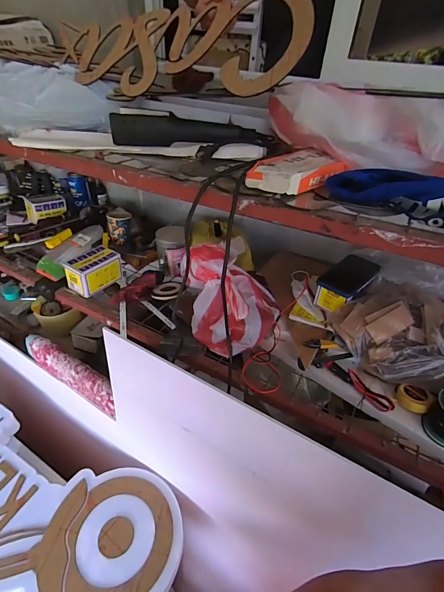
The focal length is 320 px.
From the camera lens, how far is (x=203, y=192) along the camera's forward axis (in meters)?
0.461

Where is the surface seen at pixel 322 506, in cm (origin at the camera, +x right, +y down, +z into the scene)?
(16.1, 33.5, 50.7)

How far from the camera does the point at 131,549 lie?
658 millimetres

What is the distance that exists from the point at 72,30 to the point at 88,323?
0.850 m

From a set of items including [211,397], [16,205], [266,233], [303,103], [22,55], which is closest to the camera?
[303,103]

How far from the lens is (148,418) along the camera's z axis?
69.4cm

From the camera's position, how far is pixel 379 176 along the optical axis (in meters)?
0.390

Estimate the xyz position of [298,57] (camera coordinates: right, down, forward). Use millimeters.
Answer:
(127, -397, 529)

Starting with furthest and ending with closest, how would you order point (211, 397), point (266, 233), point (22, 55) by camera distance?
point (266, 233)
point (22, 55)
point (211, 397)

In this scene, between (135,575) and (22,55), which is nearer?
(135,575)

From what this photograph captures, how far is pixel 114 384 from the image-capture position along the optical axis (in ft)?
2.311

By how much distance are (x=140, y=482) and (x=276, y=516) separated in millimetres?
338

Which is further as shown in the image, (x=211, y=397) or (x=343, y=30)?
(x=343, y=30)

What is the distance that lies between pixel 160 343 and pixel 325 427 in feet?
1.280

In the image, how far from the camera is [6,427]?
86.2cm

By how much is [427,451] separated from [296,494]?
0.232 m

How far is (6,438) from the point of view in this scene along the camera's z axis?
860mm

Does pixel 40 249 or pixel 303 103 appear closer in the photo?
pixel 303 103

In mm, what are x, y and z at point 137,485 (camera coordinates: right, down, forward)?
(-199, 447, 749)

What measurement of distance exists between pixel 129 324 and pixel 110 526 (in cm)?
43.9

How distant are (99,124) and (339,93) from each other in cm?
52.5

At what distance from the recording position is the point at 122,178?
527 millimetres

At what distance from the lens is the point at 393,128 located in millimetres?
453
